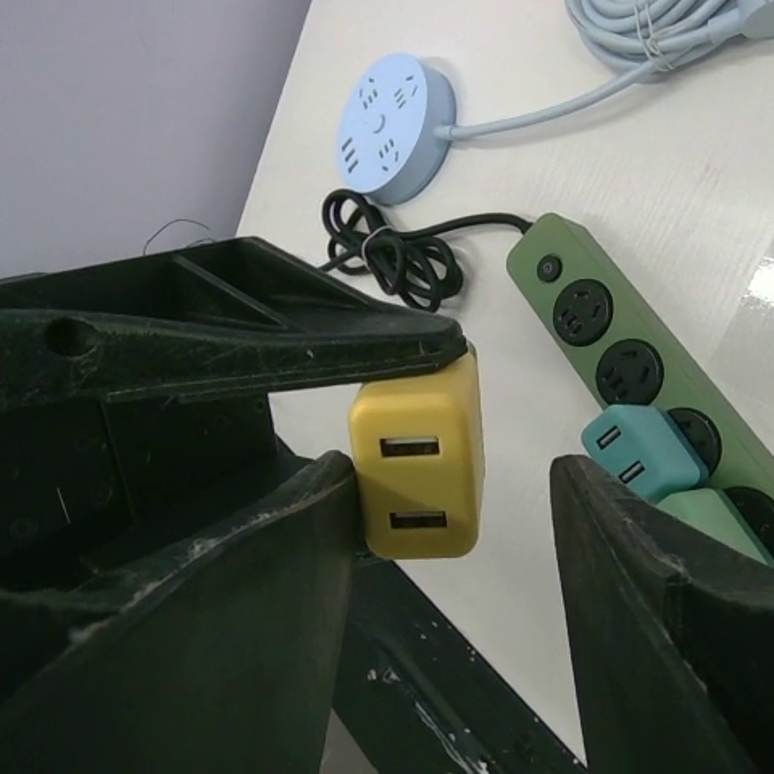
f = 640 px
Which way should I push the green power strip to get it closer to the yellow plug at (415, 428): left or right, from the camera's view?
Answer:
left
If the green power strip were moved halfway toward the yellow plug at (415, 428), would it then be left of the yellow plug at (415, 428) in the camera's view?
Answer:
no
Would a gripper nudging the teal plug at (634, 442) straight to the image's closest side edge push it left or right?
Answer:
right
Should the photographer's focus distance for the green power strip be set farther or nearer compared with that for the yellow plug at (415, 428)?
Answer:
farther
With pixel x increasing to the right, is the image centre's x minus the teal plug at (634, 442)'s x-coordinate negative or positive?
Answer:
negative
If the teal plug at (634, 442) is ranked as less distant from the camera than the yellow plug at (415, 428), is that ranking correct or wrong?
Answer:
wrong
